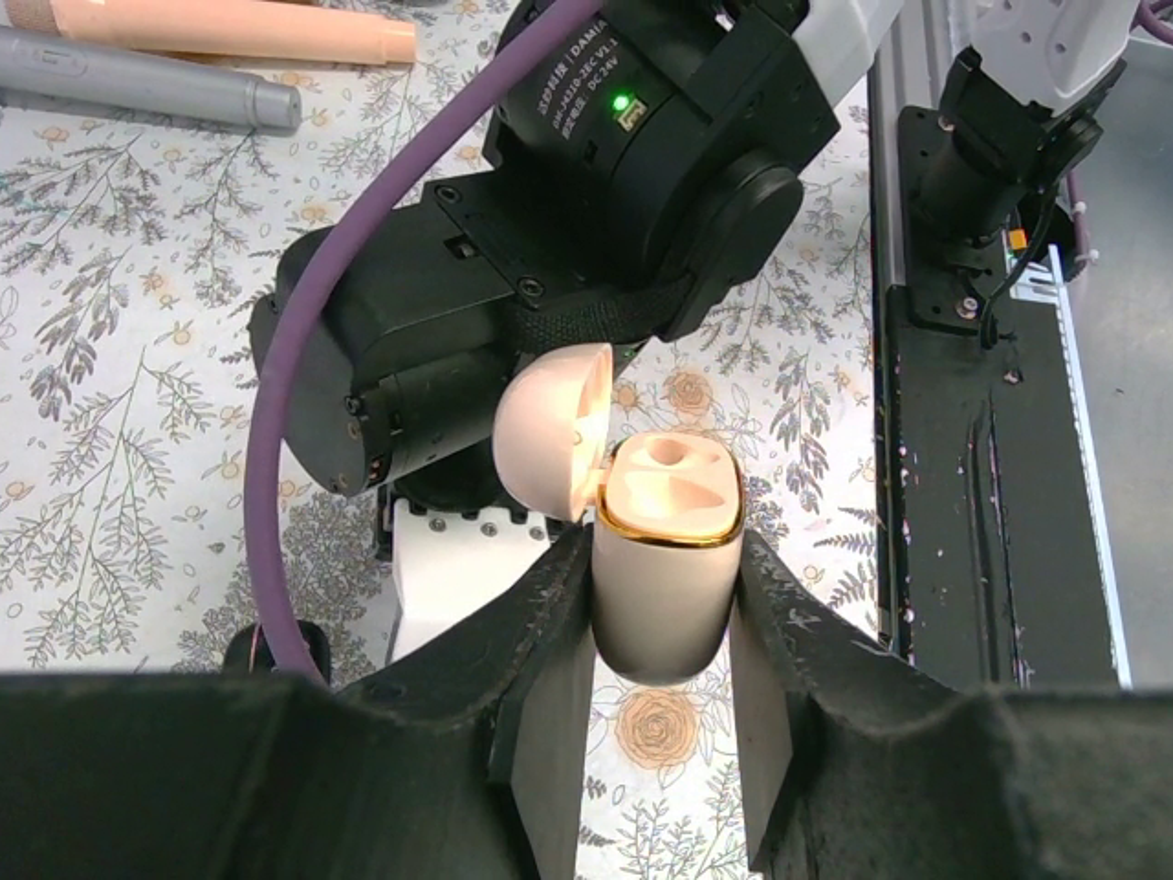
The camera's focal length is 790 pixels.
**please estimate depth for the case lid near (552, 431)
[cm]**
Estimated at 11.4 cm.

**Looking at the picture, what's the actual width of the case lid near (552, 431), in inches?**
My estimate is 0.6 in.

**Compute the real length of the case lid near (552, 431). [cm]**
2.6 cm, roughly.

